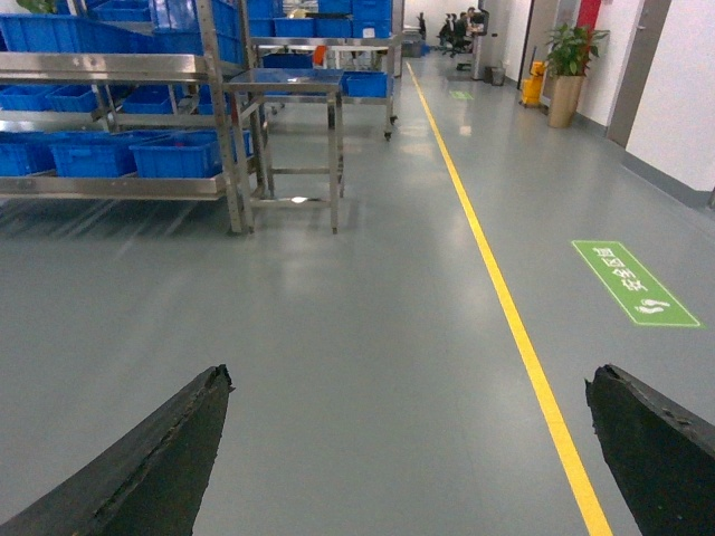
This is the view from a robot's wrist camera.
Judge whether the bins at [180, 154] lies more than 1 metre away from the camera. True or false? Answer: true
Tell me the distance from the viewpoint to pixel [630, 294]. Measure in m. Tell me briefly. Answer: The z-distance from the camera to pixel [630, 294] is 1.98 metres.
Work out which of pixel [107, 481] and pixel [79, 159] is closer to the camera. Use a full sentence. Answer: Looking at pixel [107, 481] and pixel [79, 159], the camera sits closer to pixel [107, 481].
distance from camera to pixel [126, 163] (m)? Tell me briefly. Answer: Looking through the camera, pixel [126, 163] is about 2.26 metres away.
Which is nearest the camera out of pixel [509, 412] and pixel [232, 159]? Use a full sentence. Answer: In this photo, of pixel [509, 412] and pixel [232, 159], the one closer to the camera is pixel [509, 412].
